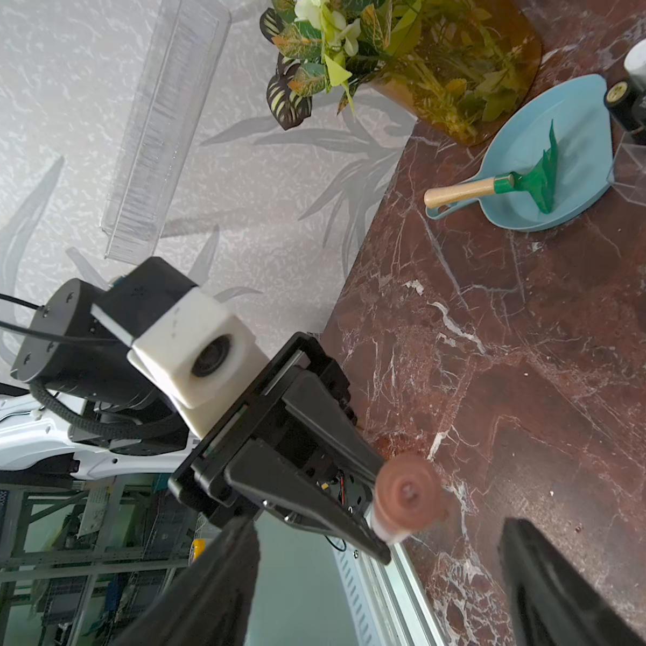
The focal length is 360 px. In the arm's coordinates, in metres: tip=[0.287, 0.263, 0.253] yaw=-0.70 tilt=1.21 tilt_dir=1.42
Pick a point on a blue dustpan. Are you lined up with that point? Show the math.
Blue dustpan: pixel (569, 104)
Where the gripper would land if it went straight down: (399, 532)
Gap right in the picture ≈ 0.008 m
Gap up in the picture ≈ 0.362 m
Picture right, in the arm's axes = (cos(yaw), sin(yaw)) = (cos(-0.70), sin(-0.70)) = (0.765, -0.644)
Picture up, in the arm's axes = (-sin(yaw), cos(yaw)) = (0.644, 0.765)
Move = gap right · picture right + gap up · picture up = 0.008 · (0.765, -0.644) + 0.362 · (0.644, 0.765) = (0.239, 0.272) m
New position = tip + move = (0.287, 0.263) + (0.239, 0.272) = (0.526, 0.535) m
Distance to move = √(0.239² + 0.272²) = 0.362 m
Lined up (within 0.02 m)? 0.362 ≥ 0.02, so no
